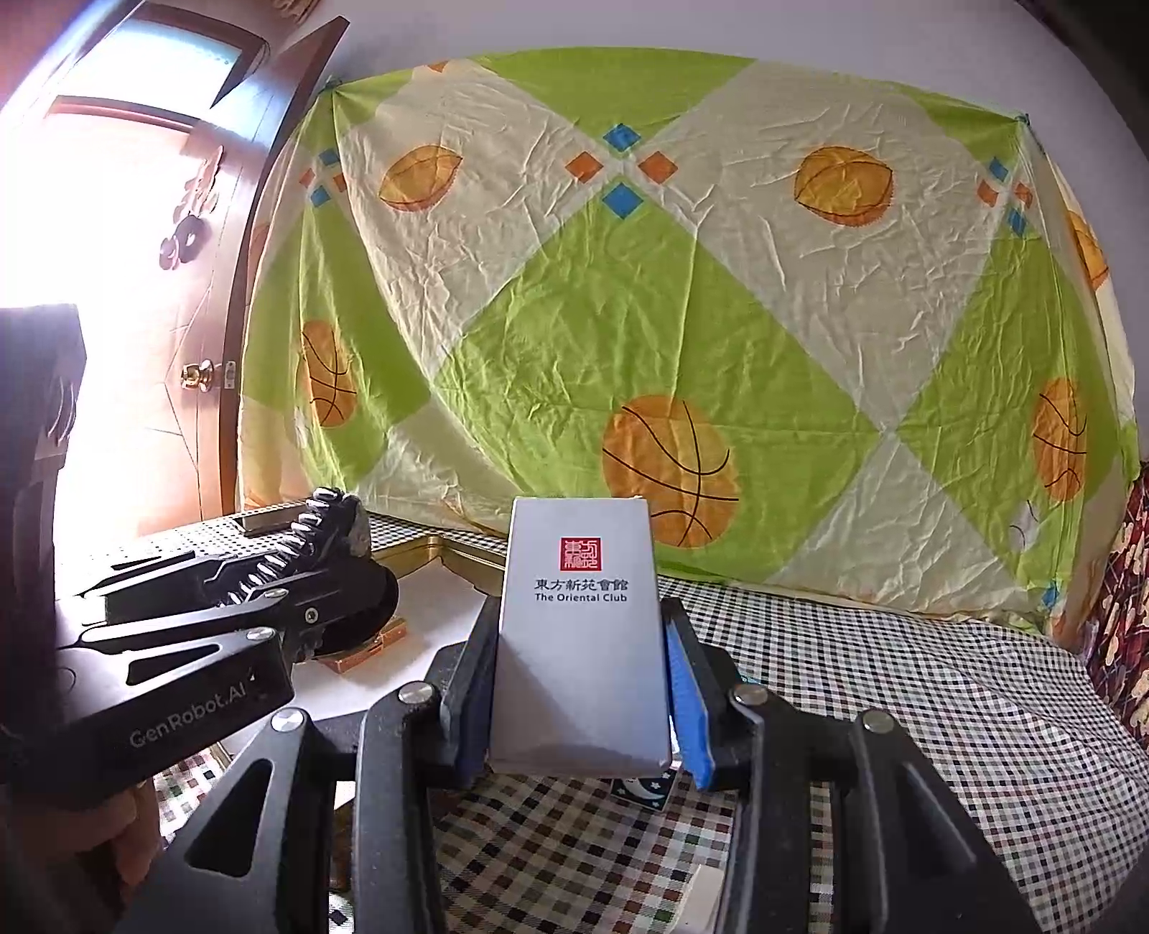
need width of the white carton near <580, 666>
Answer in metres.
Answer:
Roughly 0.040 metres.
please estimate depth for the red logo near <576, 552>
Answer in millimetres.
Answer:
It's 118 millimetres away.
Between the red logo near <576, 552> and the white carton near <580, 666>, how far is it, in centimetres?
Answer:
Estimated: 3.1 centimetres.
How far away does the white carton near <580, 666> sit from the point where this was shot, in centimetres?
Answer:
9.8 centimetres, roughly.
